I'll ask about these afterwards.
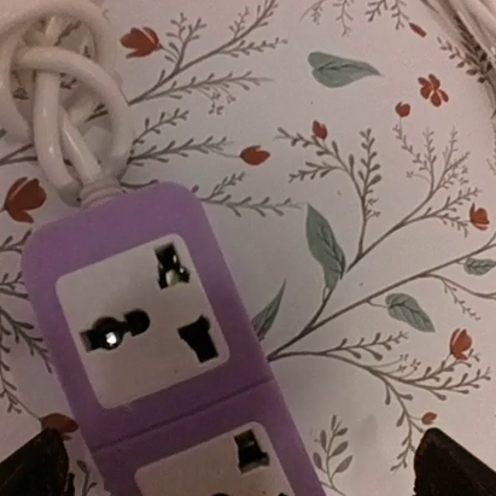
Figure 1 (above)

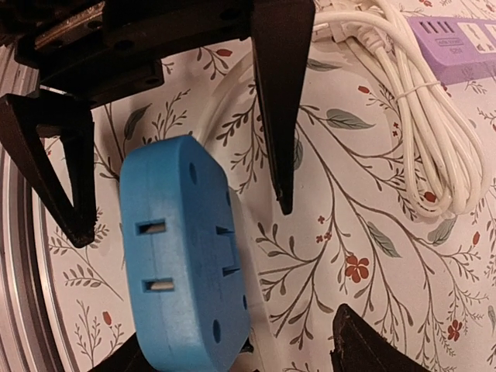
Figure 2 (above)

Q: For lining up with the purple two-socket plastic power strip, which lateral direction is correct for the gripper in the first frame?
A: Left
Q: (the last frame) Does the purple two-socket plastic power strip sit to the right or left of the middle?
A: Right
